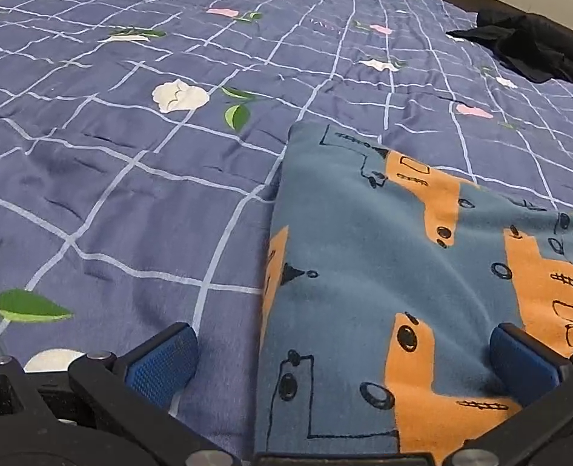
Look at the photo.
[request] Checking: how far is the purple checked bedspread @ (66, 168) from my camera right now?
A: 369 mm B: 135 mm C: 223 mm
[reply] C
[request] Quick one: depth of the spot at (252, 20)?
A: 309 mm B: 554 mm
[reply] B
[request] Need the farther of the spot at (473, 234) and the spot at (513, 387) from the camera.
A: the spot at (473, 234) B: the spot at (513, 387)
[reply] A
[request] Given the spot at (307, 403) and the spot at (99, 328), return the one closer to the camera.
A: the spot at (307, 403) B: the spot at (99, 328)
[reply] A
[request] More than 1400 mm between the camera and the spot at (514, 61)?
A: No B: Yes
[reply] A
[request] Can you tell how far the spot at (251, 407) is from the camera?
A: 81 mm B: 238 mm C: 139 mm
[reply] C
